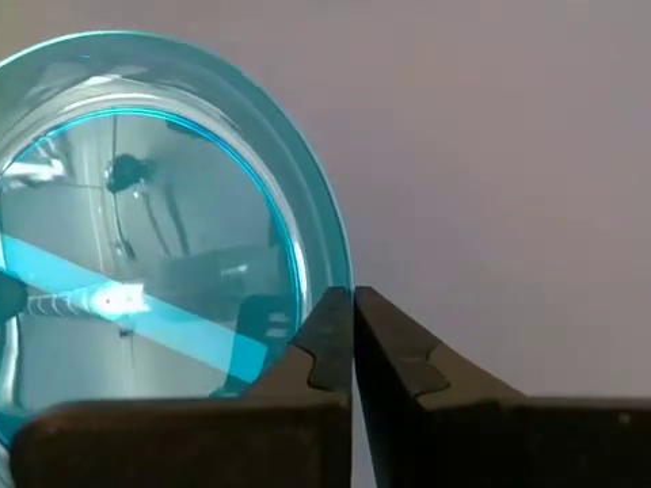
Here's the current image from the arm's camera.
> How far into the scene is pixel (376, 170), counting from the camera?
around 15.6 centimetres
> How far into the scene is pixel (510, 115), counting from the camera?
around 16.0 centimetres
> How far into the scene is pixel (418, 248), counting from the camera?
around 15.1 centimetres
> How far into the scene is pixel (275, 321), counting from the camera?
around 13.2 centimetres
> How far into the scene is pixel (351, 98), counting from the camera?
around 16.1 centimetres
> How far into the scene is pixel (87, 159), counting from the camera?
around 13.5 centimetres
